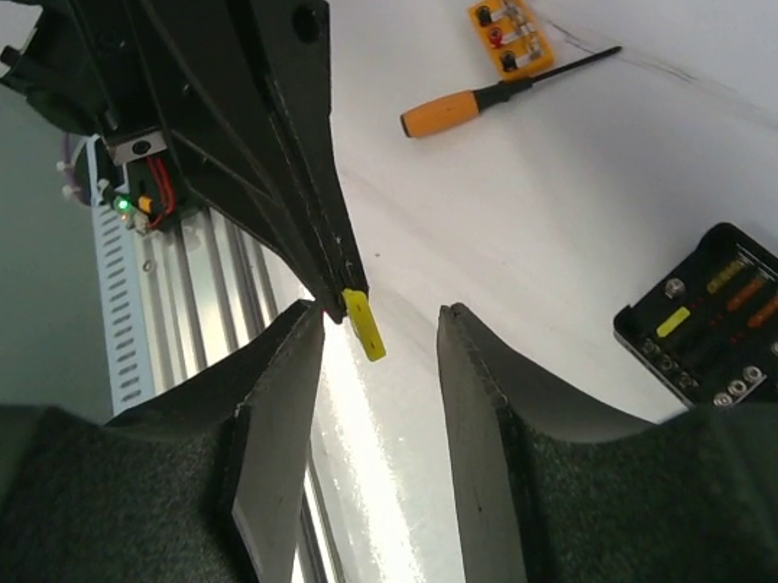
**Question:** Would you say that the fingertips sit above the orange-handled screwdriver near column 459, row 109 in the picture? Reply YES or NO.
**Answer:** NO.

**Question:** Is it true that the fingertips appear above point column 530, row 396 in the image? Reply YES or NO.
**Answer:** YES.

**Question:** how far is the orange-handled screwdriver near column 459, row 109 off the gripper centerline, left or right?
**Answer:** 5.4 cm right.

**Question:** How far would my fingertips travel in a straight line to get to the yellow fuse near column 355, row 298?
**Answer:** 1.1 cm.

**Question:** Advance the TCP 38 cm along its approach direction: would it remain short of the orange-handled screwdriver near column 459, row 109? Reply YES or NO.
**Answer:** NO.

